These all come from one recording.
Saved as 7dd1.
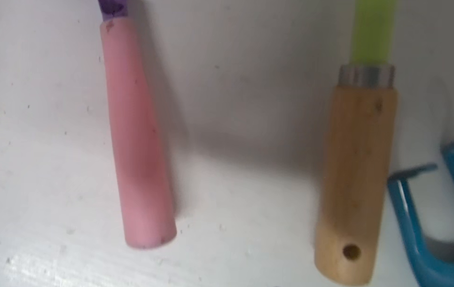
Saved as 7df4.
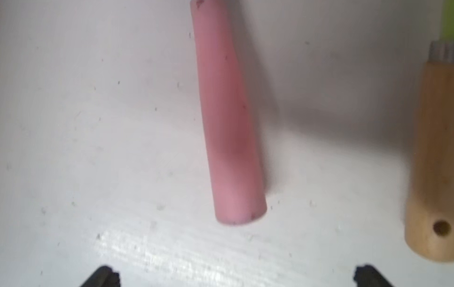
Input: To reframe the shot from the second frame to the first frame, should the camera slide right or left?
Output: right
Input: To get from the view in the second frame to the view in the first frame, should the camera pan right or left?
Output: right
